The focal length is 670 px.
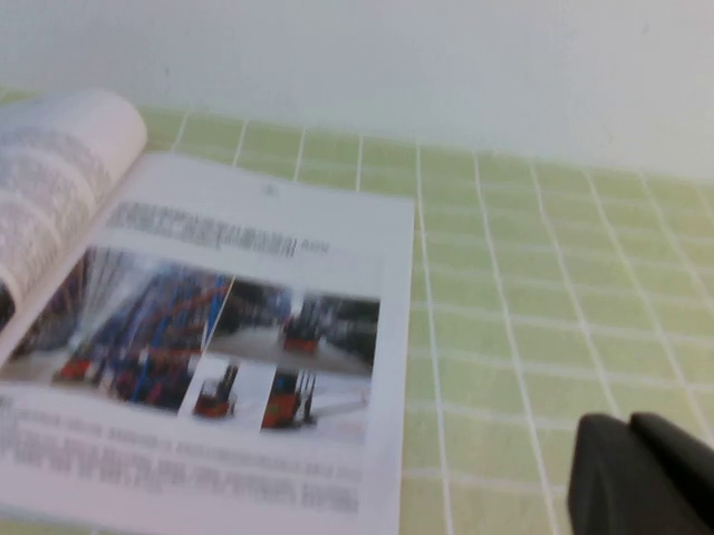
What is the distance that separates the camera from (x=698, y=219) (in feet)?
1.79

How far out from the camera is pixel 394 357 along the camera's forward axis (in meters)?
0.37

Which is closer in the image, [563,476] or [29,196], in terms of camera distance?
[563,476]

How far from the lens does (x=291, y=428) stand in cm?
32.0

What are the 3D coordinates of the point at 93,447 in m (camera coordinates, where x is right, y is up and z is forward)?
(-0.114, -0.072, 0.296)

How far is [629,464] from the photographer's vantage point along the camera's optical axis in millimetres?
96

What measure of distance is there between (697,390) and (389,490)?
0.652 ft

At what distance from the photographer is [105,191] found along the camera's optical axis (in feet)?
1.43

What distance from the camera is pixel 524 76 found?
21.34 inches

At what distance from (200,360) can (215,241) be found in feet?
0.35

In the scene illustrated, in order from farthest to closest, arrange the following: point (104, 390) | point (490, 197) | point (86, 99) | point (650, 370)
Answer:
point (490, 197)
point (86, 99)
point (650, 370)
point (104, 390)

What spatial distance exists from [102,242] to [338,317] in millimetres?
153

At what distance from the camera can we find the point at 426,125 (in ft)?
1.88

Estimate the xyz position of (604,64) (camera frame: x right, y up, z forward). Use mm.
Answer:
(194, 171, 533)

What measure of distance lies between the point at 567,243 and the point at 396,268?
0.14 metres

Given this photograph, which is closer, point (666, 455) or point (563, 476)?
point (666, 455)

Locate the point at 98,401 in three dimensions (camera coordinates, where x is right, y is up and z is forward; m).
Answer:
(-0.119, -0.056, 0.316)

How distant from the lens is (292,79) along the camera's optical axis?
551 mm

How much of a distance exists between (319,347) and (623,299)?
0.21 m

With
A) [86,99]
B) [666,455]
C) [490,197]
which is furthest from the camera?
[490,197]

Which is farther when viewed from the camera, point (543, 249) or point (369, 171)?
point (369, 171)

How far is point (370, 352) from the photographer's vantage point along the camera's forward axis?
36.8 centimetres

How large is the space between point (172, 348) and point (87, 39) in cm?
31.5
